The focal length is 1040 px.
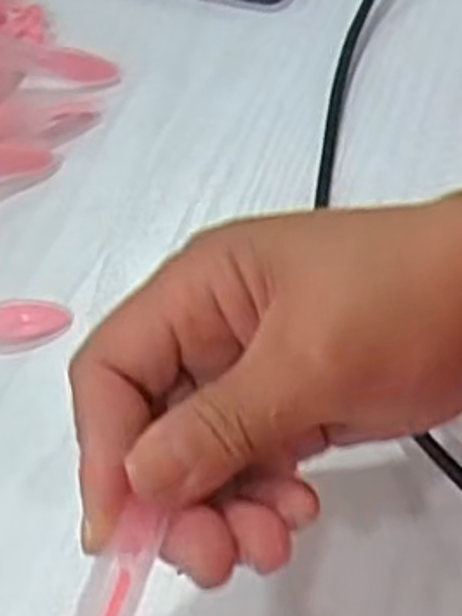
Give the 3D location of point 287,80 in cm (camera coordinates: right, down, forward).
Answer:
(2.3, -9.2, 41.1)

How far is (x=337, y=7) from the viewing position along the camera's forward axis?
1.419 feet

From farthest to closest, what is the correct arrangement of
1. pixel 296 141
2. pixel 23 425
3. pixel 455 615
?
pixel 296 141, pixel 23 425, pixel 455 615

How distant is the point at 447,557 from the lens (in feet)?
1.020

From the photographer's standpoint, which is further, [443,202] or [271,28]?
[271,28]

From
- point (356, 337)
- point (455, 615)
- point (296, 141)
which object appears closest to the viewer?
point (356, 337)

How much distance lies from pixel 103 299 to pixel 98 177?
2.17 inches

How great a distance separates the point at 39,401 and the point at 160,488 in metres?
0.124

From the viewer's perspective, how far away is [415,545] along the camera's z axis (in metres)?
0.314

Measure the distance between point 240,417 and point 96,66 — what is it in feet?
0.739

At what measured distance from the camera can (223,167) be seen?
1.296 feet

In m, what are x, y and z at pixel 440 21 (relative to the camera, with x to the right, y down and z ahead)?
(0.087, -0.120, 0.423)

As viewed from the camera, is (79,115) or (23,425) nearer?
(23,425)

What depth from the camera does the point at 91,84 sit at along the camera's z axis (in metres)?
0.419

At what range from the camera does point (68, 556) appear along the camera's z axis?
0.321 meters

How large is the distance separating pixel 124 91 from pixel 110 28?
3.5 centimetres

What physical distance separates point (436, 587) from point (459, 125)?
0.172 metres

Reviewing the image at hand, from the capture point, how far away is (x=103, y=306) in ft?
1.206

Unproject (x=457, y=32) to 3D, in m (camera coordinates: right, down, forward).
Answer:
(0.093, -0.114, 0.417)

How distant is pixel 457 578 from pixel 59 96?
24.1cm

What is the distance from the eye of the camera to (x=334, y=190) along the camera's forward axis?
0.382m

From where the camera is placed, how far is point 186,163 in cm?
39.7

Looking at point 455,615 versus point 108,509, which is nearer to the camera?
point 108,509
